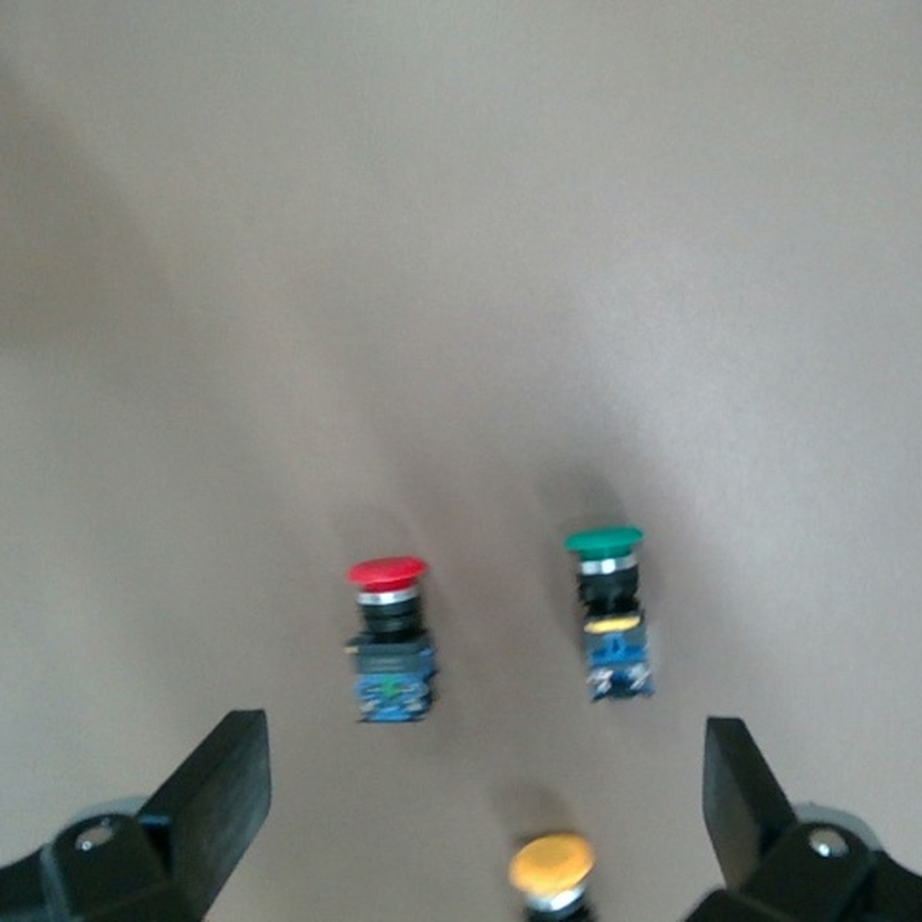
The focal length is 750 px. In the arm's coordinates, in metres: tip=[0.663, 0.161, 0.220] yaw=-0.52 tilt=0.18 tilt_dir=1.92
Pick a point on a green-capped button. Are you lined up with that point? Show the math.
Green-capped button: pixel (600, 542)
Where the gripper would land: (573, 587)
Error right in the picture ≈ 0.014 m
Error up in the picture ≈ 0.023 m
Picture right, in the arm's axes = (cos(yaw), sin(yaw)) = (cos(-0.52), sin(-0.52)) = (0.868, -0.497)
Picture up, in the arm's axes = (-sin(yaw), cos(yaw)) = (0.497, 0.868)
Move = error right * picture right + error up * picture up = 0.014 * (0.868, -0.497) + 0.023 * (0.497, 0.868) = (0.024, 0.013) m
Goal = tip + move = (0.663, 0.161) + (0.024, 0.013) = (0.687, 0.174) m
Length of the move = sqrt(0.024^2 + 0.013^2) = 0.027 m
Lined up (within 0.02 m)? 0.027 >= 0.02, so no
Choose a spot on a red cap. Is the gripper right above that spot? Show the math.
Red cap: pixel (387, 575)
Where the gripper would land: (573, 587)
Error right in the picture ≈ -0.090 m
Error up in the picture ≈ 0.007 m
Picture right, in the arm's axes = (cos(yaw), sin(yaw)) = (cos(-0.52), sin(-0.52)) = (0.868, -0.497)
Picture up, in the arm's axes = (-sin(yaw), cos(yaw)) = (0.497, 0.868)
Move = error right * picture right + error up * picture up = -0.090 * (0.868, -0.497) + 0.007 * (0.497, 0.868) = (-0.075, 0.051) m
Goal = tip + move = (0.663, 0.161) + (-0.075, 0.051) = (0.588, 0.212) m
Length of the move = sqrt((-0.075)^2 + 0.051^2) = 0.091 m
Lined up (within 0.02 m)? 0.091 >= 0.02, so no
